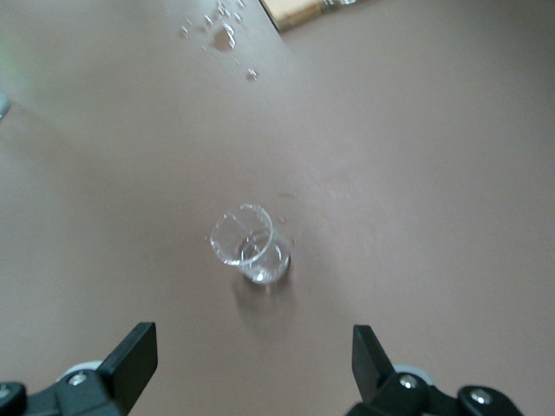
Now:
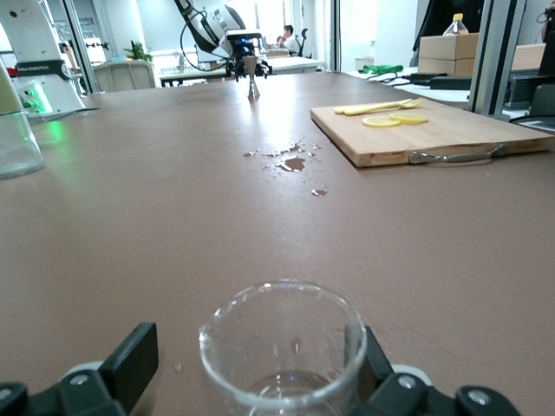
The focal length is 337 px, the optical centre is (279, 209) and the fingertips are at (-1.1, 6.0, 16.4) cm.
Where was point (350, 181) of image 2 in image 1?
[275, 53]
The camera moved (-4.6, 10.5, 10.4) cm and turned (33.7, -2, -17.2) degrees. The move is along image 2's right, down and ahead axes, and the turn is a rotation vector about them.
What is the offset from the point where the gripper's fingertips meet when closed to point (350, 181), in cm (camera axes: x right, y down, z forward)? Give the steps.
Same point in image 1: (275, 53)
Lens distortion: small
With the camera's turn undone = (275, 53) rotated by (-33.7, 2, 17.2) degrees = (301, 266)
Parallax in y = 266 - 181 = 85 px
Pixels from centre = 266 - 209 = 57 px
Depth = (focal length × move down - pixels from centre × move ahead) / parallax = (337 × 10.5 - 57 × 10.4) / 85 = (3538.5 - 592.8) / 85 = 2945.7 / 85 = 34.7 cm
Right of the camera = (x - centre x) × depth / focal length = (350 - 279) × 34.7 / 337 = 7.3 cm
Down from the camera = (y - centre y) × depth / focal length = (181 - 209) × 34.7 / 337 = -2.9 cm
Offset = (right, down, depth) - fingertips = (7.3, -2.9, 34.7) - (-1.1, 6.0, 16.4) = (8.4, -8.9, 18.3) cm
Would closing now pinch that exact spot? no
